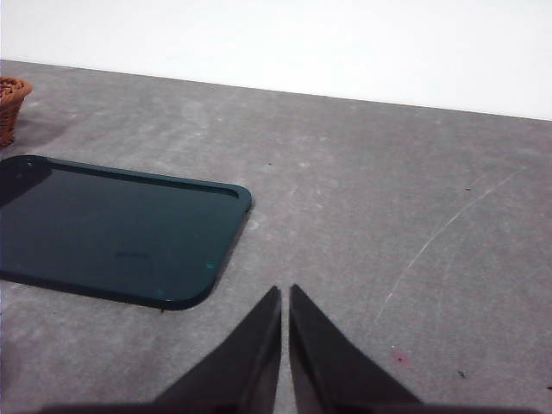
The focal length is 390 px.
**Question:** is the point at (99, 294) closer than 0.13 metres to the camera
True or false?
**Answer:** False

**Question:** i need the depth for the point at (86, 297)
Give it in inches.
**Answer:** 10.6 inches

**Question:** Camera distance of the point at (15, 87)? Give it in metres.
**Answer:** 0.439 metres

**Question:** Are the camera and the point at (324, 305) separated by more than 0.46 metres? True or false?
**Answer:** False

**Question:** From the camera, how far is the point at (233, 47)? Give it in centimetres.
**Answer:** 67.7 centimetres

